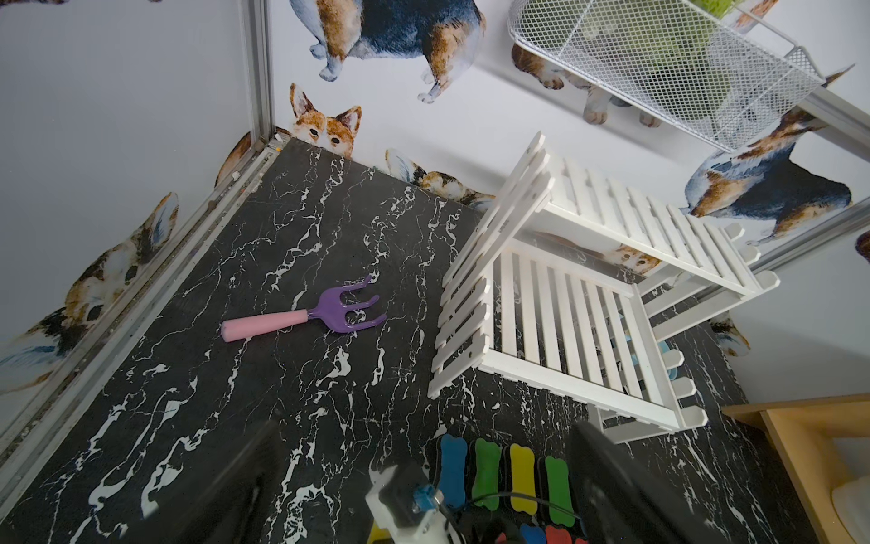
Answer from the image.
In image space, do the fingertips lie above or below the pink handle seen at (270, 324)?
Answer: below
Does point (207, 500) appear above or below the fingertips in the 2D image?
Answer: below
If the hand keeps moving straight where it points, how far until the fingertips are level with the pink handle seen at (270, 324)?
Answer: 0.265 m
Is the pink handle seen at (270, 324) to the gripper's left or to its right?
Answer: left
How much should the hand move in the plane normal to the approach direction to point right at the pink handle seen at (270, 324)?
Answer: left by 0.205 m and down by 0.159 m
